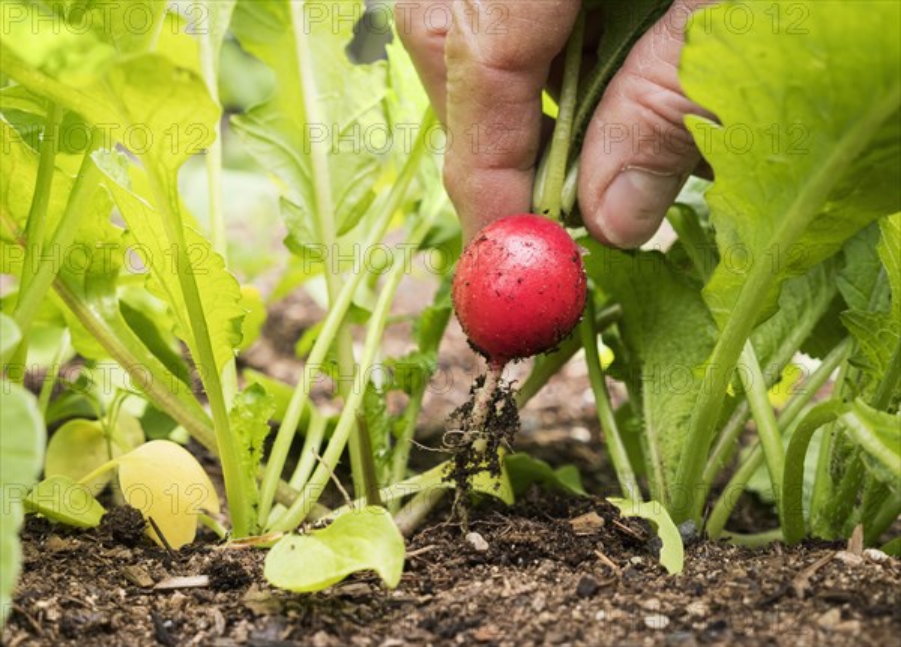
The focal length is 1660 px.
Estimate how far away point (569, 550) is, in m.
0.311
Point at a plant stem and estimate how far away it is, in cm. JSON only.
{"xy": [334, 326], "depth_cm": 35.9}
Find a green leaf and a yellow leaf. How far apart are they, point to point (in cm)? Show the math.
Green leaf: pixel (658, 341), depth ≈ 35.3 cm
Yellow leaf: pixel (167, 490), depth ≈ 32.6 cm
Difference across the image ≈ 10.4 cm
Depth difference = 35.3 − 32.6 = 2.7 cm
Straight-line distance = √(difference across the image² + depth difference²) = √(10.4² + 2.7²) = 10.7 cm
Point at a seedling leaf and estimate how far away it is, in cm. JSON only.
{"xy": [338, 553], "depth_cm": 27.9}
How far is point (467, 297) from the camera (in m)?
0.316
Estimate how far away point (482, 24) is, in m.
0.313
